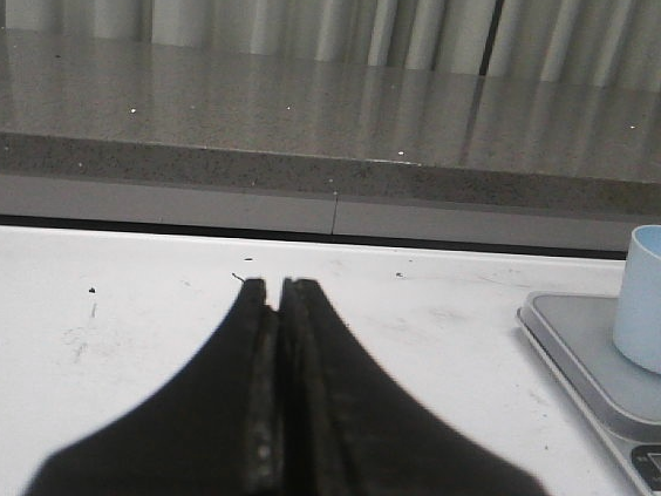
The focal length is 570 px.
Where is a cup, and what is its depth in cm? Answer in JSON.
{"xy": [639, 307], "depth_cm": 38.2}
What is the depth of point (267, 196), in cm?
58.9
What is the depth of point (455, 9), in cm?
117.3
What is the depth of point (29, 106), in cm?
62.8
